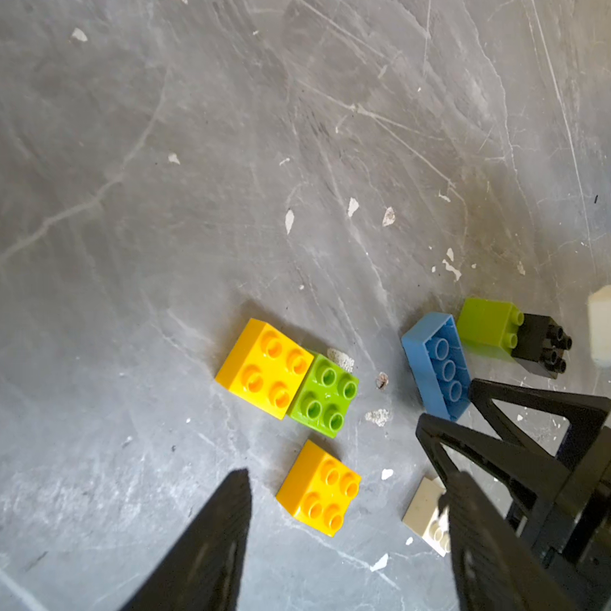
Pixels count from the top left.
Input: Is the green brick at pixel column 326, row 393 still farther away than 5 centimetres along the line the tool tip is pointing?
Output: Yep
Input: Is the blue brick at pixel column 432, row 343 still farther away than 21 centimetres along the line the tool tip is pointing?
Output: Nope
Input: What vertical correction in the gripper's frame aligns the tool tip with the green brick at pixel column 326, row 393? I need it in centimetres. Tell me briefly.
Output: Shift 4.8 centimetres down.
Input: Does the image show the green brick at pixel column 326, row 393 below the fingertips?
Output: Nope.
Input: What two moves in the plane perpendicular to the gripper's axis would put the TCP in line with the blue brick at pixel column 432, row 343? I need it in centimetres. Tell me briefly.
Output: Go 5.7 centimetres to the right and 5.4 centimetres down.
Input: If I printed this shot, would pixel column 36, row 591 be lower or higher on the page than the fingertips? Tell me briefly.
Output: In the shot, pixel column 36, row 591 appears lower than the fingertips.
